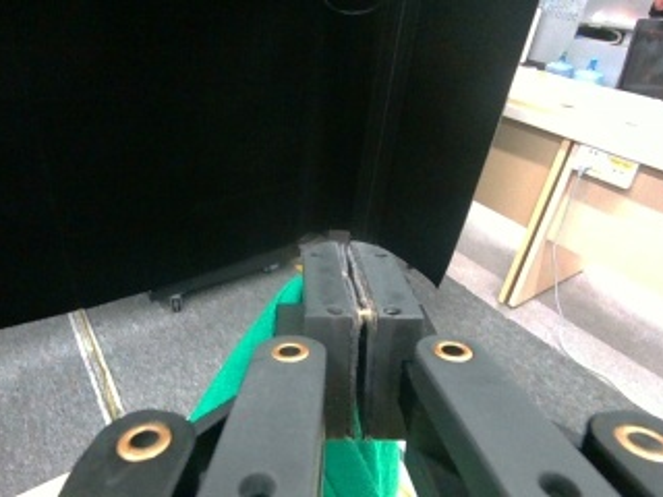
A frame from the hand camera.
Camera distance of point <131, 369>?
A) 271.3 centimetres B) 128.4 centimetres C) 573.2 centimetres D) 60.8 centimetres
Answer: B
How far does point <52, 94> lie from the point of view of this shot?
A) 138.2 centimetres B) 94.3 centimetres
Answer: B
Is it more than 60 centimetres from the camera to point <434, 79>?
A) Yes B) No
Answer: A
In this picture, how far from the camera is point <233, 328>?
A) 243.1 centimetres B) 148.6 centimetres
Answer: B
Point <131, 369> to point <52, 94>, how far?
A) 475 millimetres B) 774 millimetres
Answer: B
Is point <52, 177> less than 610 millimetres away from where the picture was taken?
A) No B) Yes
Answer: A
